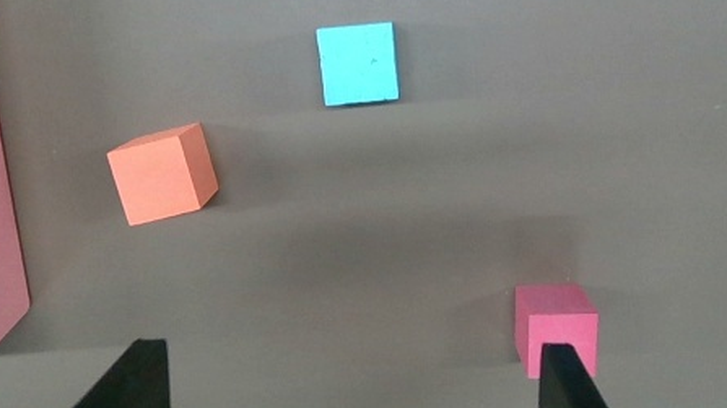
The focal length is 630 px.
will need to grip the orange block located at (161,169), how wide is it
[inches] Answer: Best guess: 3.1 inches.
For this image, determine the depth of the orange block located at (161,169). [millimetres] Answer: 496 millimetres or so.
